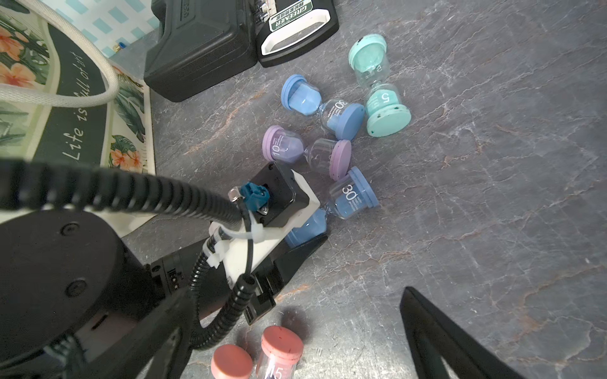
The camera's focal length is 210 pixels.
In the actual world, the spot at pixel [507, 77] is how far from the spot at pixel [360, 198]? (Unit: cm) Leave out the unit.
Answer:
19
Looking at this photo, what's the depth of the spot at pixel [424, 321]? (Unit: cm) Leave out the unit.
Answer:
8
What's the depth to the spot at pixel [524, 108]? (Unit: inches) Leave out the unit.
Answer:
8
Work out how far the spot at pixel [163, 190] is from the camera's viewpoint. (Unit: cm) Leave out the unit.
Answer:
7
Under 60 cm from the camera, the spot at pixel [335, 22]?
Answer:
Yes
